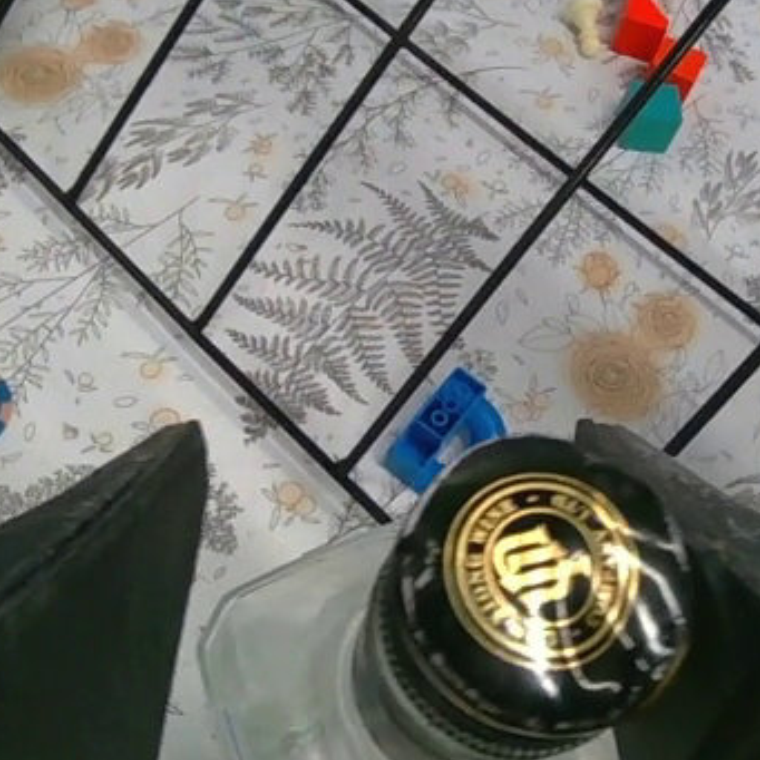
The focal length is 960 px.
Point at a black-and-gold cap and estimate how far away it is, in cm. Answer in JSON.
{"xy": [524, 636], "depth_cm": 8.4}
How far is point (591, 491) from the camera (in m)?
0.091
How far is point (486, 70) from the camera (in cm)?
51.5
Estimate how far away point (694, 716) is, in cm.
9.4
